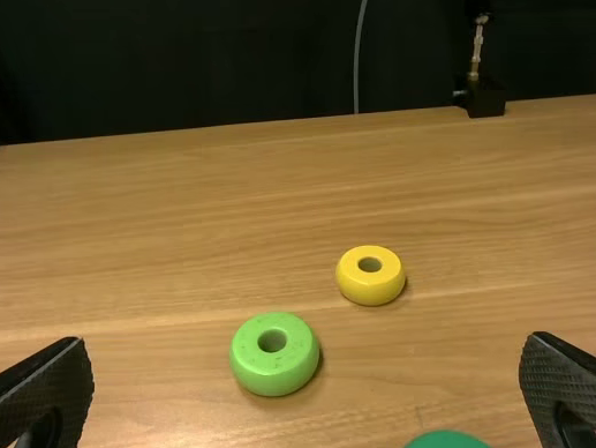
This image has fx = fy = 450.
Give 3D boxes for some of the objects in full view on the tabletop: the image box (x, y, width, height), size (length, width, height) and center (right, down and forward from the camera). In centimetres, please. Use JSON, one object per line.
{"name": "light green ring", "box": [229, 312, 90, 84], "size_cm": [4.9, 4.6, 2.1], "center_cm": [-1.3, 7.8, 26.9]}
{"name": "yellow ring", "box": [335, 246, 71, 60], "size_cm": [4.6, 3.8, 2.0], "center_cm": [5.0, 3.9, 31.9]}

